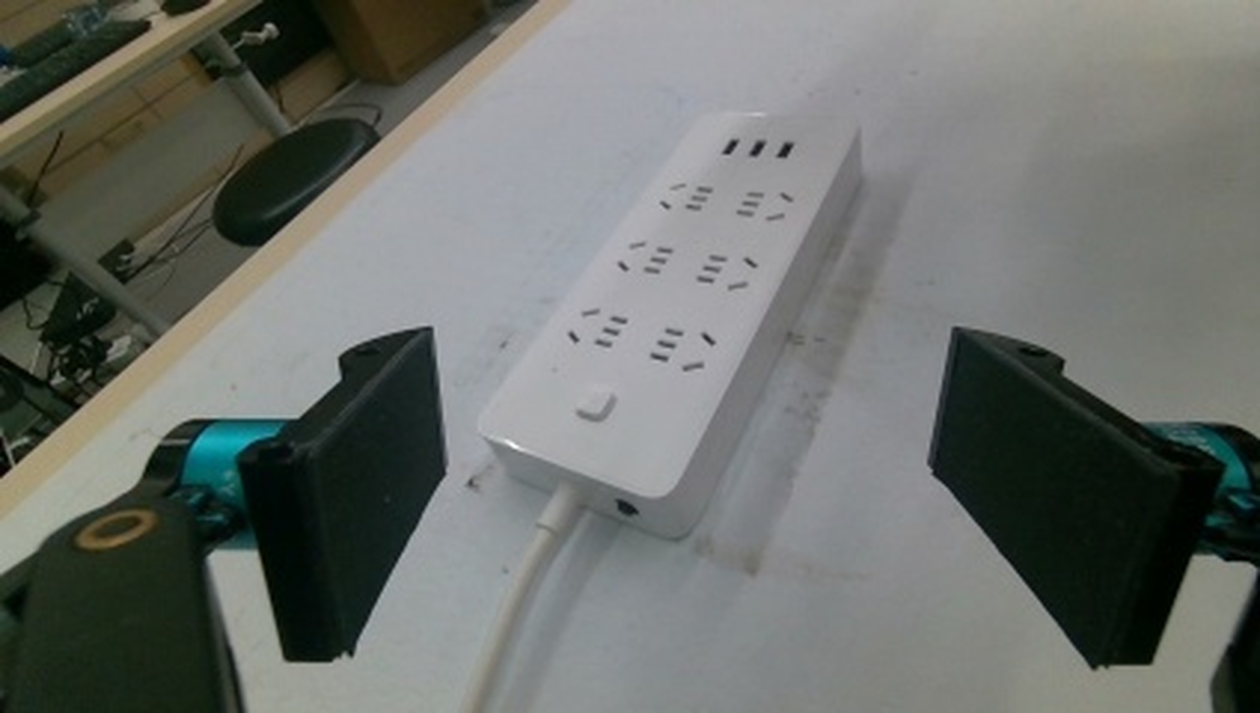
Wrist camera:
The width of the power strip at (619, 408) is 9.0 cm.
Relative to the camera, the power strip at (619, 408) sits at a depth of 23.1 cm.
